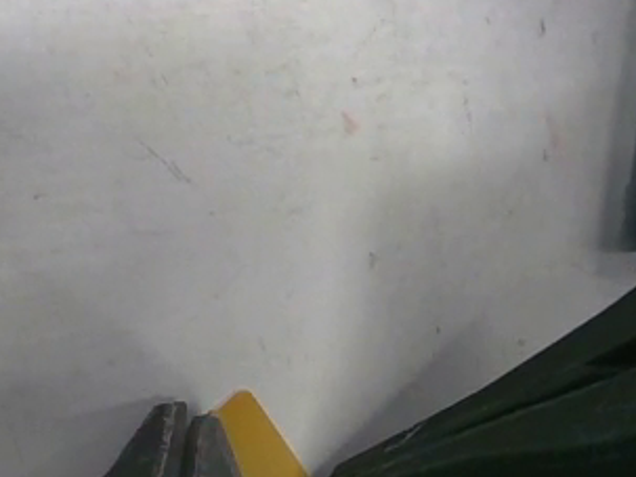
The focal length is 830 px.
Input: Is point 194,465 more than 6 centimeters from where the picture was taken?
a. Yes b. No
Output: a
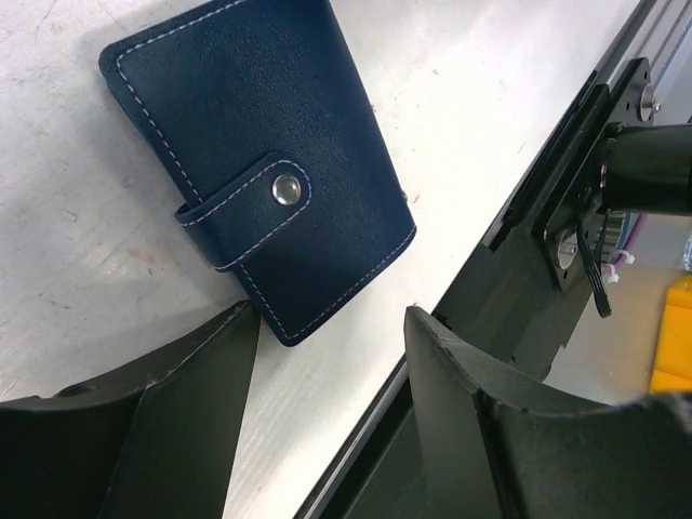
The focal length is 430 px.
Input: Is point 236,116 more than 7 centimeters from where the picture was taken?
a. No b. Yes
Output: b
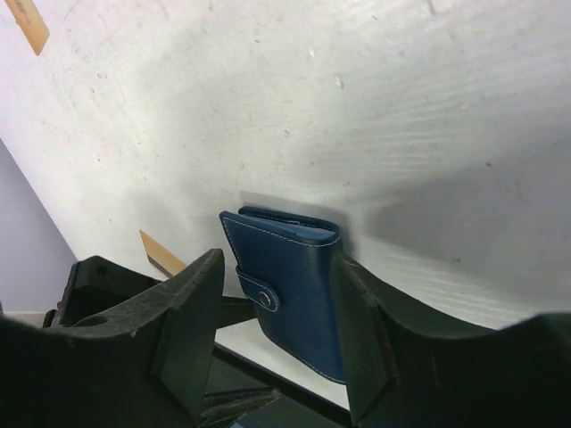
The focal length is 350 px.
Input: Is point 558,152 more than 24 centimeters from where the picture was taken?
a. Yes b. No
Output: b
